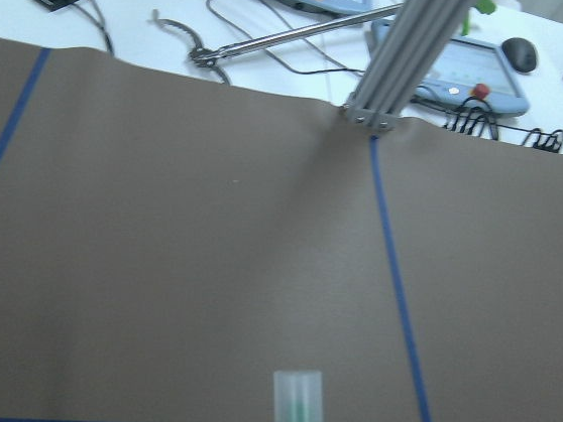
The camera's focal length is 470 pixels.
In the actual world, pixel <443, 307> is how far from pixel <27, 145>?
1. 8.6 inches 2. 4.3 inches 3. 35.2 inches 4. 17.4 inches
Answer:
4. 17.4 inches
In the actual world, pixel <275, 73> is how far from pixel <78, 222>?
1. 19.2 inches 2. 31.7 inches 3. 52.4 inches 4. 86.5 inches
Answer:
1. 19.2 inches
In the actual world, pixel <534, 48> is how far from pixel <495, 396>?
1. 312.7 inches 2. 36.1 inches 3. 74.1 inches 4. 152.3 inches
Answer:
2. 36.1 inches
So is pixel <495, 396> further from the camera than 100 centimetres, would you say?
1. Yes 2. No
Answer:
2. No
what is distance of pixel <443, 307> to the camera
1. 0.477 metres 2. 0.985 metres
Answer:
1. 0.477 metres
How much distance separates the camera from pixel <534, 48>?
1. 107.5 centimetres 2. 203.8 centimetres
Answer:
1. 107.5 centimetres
